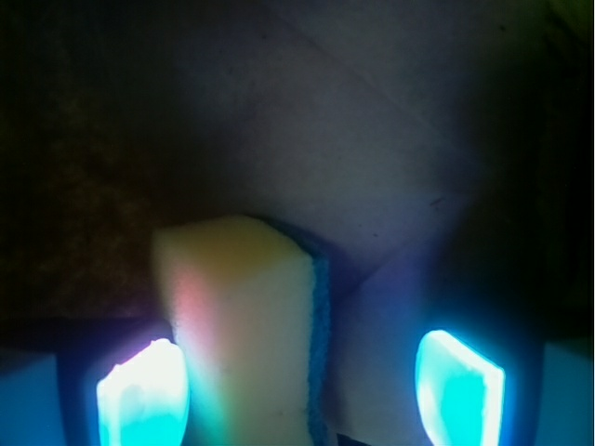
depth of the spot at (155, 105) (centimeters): 7
